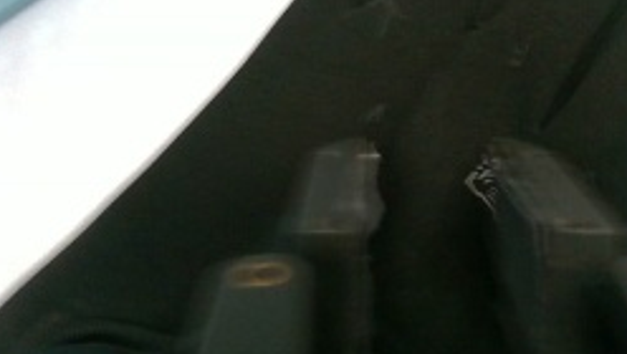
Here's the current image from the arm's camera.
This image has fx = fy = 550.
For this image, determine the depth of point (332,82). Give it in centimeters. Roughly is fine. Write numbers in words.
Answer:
twelve centimetres
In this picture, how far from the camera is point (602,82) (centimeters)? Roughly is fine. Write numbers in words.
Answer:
ten centimetres
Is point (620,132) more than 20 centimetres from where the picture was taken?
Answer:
no
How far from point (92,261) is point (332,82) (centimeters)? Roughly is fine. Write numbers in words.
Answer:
six centimetres
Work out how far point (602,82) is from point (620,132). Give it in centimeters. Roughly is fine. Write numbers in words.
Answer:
one centimetre
